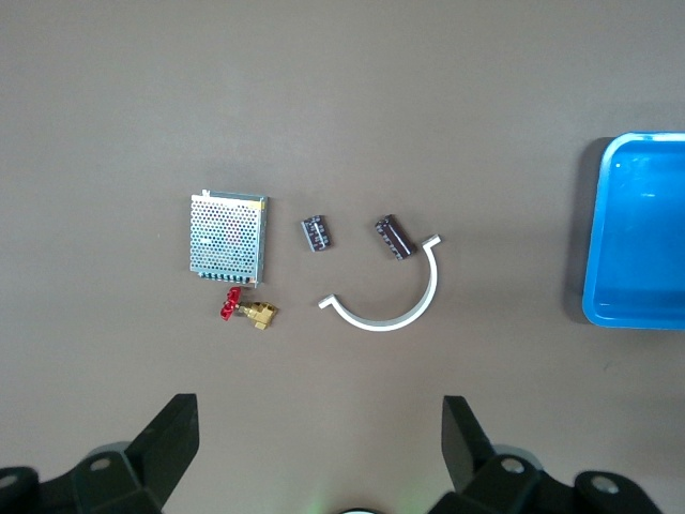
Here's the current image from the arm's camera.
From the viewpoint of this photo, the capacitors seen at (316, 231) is 23 in away.
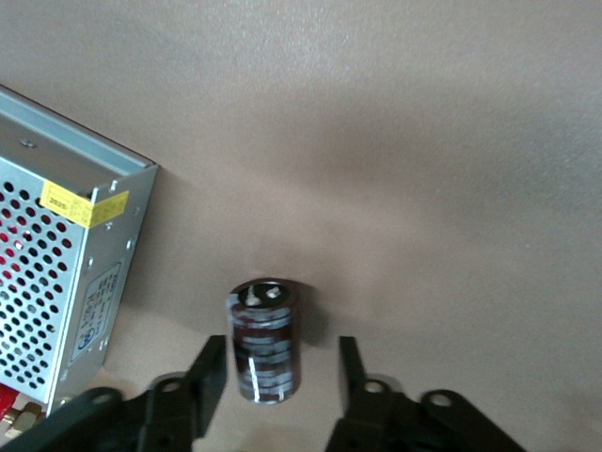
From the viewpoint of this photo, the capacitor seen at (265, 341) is 6 in away.
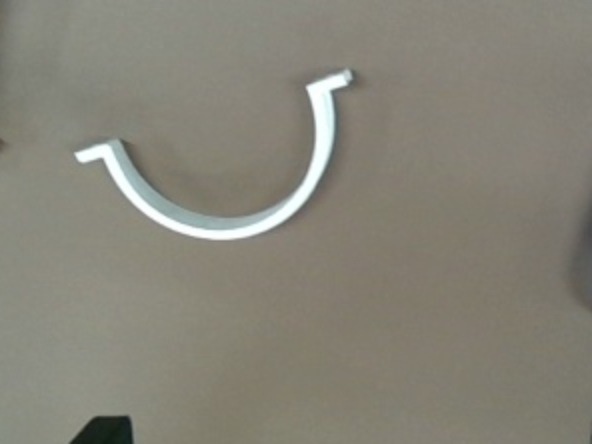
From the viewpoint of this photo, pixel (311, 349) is 24 in away.
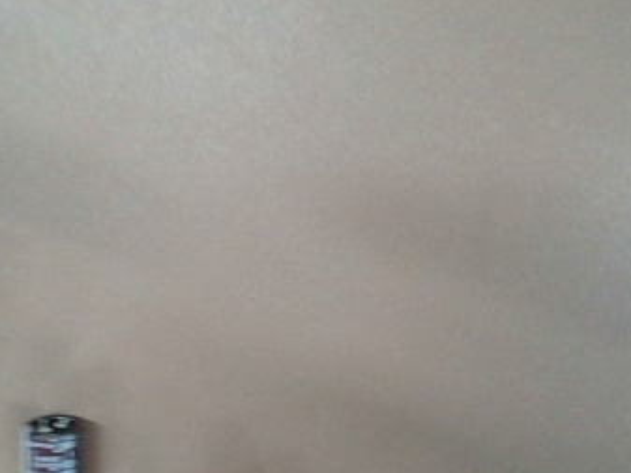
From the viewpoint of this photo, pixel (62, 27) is 14 in away.
